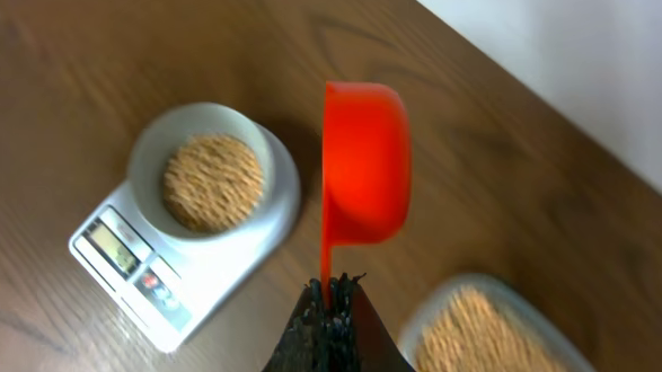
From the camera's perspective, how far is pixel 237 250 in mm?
340

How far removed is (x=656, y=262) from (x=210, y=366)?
0.466 meters

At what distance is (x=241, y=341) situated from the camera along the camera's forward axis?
35.5 centimetres

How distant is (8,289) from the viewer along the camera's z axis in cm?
35.6

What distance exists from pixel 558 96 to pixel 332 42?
260 mm

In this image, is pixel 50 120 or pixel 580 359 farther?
pixel 50 120

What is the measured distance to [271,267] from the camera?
0.369m

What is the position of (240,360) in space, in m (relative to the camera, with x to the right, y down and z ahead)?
(-0.088, 0.169, 0.352)

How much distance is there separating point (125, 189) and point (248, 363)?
0.209 metres

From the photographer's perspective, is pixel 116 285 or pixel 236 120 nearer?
pixel 236 120

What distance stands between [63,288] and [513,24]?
1.798 feet

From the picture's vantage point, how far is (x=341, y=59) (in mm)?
417

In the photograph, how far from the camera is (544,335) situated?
0.305 meters

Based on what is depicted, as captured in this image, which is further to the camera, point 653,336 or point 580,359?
point 653,336

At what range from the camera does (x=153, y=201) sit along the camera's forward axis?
0.314 metres

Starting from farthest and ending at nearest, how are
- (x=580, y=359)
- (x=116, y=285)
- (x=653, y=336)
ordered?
(x=653, y=336)
(x=116, y=285)
(x=580, y=359)

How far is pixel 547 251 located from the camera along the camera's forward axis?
38.3 centimetres

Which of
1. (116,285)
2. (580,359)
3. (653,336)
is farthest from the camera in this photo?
(653,336)

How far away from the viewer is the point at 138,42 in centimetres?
41.3

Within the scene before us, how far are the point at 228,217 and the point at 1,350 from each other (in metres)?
0.260

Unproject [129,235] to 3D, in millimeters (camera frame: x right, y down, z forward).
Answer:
(-197, 48, 350)

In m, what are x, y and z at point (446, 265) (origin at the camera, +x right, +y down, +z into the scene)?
(0.117, 0.081, 0.377)

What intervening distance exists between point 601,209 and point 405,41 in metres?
0.281
